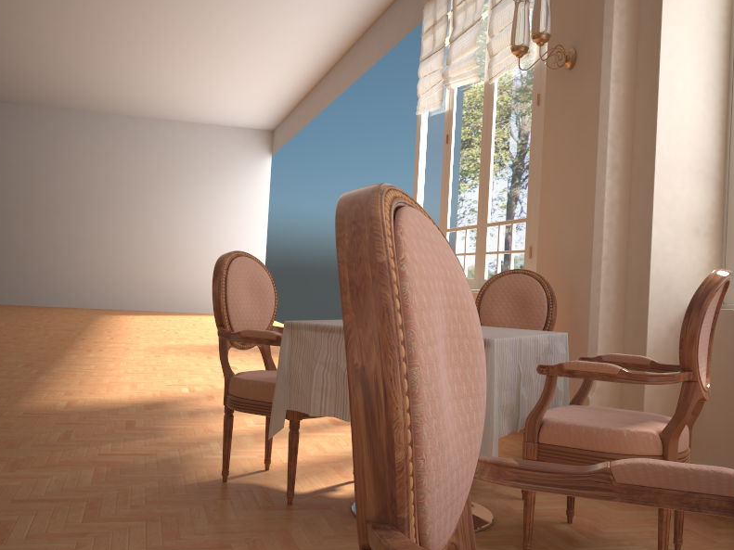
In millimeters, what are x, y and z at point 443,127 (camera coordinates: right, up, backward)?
(659, 1279, -7098)

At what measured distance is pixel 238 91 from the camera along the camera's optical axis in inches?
556

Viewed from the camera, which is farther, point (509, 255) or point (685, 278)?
point (509, 255)

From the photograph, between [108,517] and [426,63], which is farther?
[426,63]

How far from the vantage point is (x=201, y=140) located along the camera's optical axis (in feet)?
56.8

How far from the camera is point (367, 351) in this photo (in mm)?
690

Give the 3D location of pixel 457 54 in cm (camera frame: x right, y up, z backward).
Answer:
(74, 179, -661)

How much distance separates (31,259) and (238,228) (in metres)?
4.15

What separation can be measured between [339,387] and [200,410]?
2483mm

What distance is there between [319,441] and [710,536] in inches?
77.9

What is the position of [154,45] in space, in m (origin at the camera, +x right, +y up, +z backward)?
(-3.00, 3.23, -11.56)

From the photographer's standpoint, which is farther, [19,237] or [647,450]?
[19,237]

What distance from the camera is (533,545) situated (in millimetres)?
2697

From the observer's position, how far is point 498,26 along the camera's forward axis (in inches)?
231

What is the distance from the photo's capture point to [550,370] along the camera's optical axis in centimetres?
254

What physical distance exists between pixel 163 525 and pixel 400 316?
7.38 feet

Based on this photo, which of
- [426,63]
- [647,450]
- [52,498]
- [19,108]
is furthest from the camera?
[19,108]

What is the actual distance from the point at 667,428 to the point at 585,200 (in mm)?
1492

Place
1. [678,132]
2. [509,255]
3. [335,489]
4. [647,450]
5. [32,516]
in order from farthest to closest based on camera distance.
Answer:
[509,255] → [678,132] → [335,489] → [32,516] → [647,450]

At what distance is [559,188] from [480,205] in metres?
2.22

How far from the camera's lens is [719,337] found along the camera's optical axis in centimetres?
333

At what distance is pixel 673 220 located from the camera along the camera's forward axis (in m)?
3.50

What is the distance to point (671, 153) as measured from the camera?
138 inches
